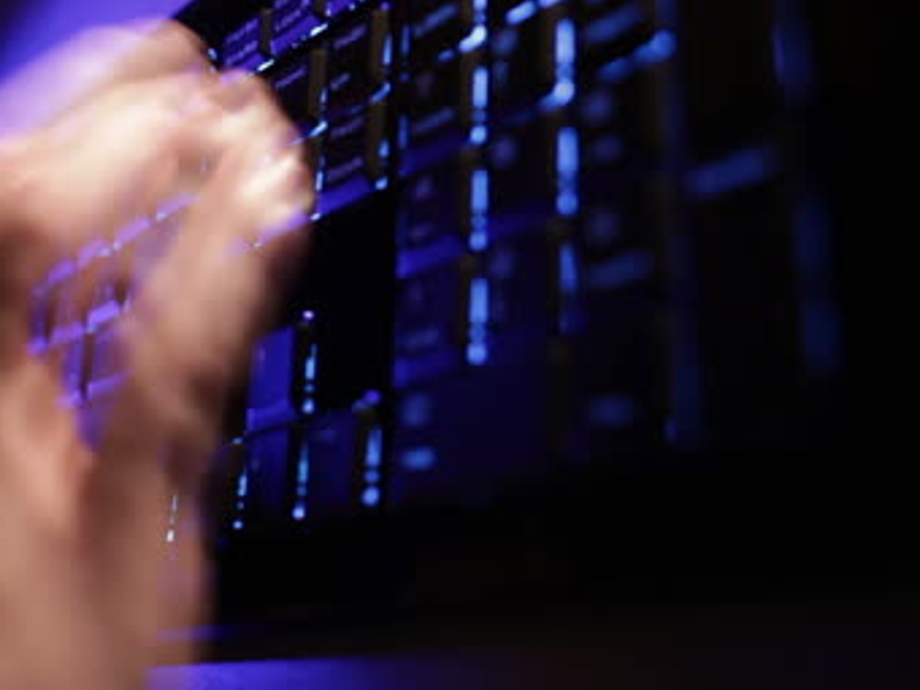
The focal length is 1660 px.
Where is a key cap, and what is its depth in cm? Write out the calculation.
Pixel: (469, 439)
Opposite edges: (388, 488), (545, 393)
Span in the image = √((545 - 388)² + (488 - 393)²) = 184 px
Real span ≈ 3.3 cm
Distance = focal length · real span / span in the image = 1660 · 3.3 / 184 = 29.8 cm
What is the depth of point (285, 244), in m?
0.366
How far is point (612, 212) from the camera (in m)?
0.282
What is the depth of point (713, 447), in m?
0.261
